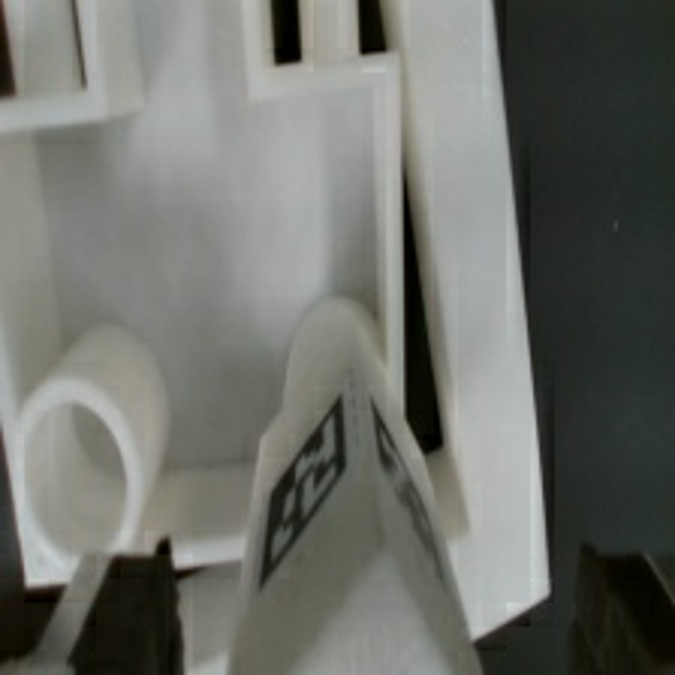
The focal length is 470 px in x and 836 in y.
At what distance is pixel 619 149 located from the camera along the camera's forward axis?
0.144 m

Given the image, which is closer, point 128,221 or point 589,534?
point 128,221

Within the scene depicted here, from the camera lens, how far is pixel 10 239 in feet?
0.450

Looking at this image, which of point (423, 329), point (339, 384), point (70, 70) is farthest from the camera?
point (423, 329)

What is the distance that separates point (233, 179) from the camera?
5.45 inches

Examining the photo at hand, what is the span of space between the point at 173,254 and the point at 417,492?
0.282 ft

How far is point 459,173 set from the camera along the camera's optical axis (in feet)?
0.370

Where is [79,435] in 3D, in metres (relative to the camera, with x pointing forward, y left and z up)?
(0.147, 0.081, -0.018)

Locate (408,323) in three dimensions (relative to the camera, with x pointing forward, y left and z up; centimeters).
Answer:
(15.0, -2.1, 0.1)

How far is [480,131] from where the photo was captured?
11.1 cm

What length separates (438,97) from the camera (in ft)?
0.360

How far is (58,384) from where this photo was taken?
12.6 cm

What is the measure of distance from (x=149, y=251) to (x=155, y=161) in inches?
0.60

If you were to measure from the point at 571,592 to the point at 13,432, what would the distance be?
17.8 centimetres

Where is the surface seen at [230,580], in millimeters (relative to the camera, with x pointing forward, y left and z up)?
(146, 34, -43)

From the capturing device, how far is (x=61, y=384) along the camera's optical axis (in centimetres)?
12.6

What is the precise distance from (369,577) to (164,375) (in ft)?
0.341

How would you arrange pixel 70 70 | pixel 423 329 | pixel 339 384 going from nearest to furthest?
1. pixel 339 384
2. pixel 70 70
3. pixel 423 329

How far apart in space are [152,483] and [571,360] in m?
0.132

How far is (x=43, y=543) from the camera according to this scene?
0.127 metres

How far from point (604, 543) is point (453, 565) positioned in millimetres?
71

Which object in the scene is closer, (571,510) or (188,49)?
(188,49)

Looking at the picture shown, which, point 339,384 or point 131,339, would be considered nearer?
point 339,384
